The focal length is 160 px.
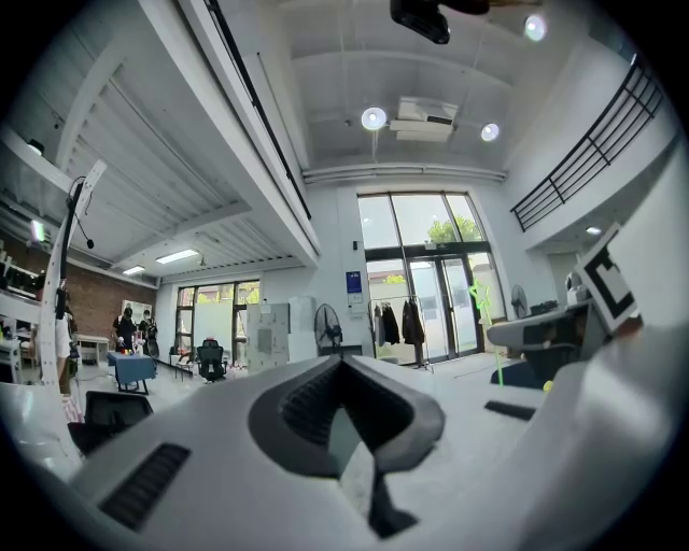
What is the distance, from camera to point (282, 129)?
253.5 centimetres

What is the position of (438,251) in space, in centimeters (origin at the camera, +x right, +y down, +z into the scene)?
(234.1, -60.9, 362.3)

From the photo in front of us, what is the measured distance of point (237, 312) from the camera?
3.658m

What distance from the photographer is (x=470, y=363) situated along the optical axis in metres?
2.527

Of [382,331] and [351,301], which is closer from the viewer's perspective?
[382,331]

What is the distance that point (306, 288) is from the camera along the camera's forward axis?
3387 millimetres

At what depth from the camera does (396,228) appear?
12.822 feet

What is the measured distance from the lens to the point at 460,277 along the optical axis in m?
3.493

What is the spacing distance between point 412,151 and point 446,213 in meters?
2.164

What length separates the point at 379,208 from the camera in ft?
13.575

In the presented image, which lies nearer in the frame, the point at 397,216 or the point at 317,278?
the point at 317,278

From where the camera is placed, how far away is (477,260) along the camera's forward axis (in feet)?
11.686

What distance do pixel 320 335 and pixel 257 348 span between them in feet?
4.259

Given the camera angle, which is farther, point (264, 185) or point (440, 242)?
point (440, 242)

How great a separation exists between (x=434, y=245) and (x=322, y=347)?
3.415m

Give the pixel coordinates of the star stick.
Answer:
[480, 293]

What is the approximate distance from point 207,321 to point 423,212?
263.08 inches

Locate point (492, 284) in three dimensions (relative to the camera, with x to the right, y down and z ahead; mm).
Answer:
(3884, 223, 3346)
